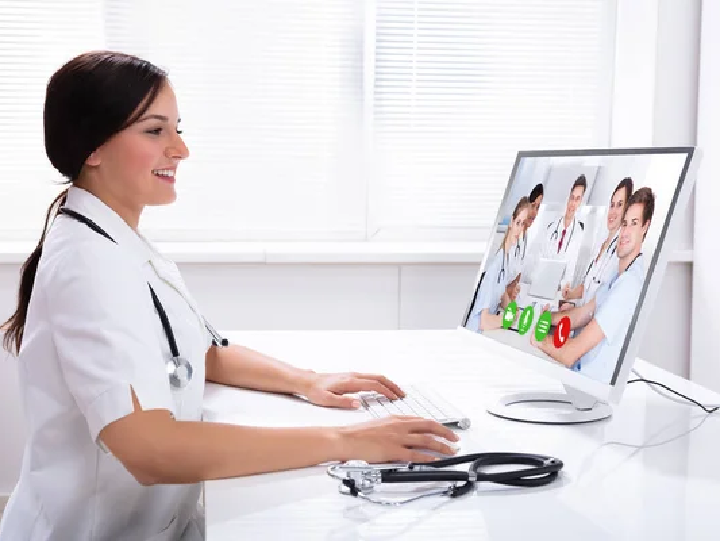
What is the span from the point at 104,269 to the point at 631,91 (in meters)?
2.48

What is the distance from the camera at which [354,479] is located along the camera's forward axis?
1070 mm

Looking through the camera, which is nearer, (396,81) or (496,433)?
(496,433)

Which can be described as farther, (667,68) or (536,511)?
(667,68)

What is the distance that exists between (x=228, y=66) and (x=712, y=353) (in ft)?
6.11

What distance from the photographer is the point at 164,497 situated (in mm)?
1334

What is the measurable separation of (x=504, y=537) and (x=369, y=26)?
251 centimetres

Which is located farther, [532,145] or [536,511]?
[532,145]

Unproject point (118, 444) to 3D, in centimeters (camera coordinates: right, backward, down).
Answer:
(-29, -112, 21)

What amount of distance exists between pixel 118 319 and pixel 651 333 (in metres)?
2.40

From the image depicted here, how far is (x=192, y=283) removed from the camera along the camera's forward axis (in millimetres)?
2975

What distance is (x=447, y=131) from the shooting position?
3.27 meters

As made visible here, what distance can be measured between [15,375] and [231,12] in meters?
1.38

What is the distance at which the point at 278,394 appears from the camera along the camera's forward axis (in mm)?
1592

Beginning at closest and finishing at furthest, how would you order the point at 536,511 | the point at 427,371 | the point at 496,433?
the point at 536,511, the point at 496,433, the point at 427,371

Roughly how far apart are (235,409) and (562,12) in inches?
91.5

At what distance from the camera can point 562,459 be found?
3.95 ft

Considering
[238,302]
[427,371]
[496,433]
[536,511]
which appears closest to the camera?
[536,511]

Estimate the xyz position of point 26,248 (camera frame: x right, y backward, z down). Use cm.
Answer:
(-107, -294, -7)

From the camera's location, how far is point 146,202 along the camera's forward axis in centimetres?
141

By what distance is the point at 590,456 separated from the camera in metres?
1.21

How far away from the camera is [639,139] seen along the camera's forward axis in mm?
3125

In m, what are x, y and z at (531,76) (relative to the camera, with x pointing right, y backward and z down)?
(0.62, -3.29, -0.70)
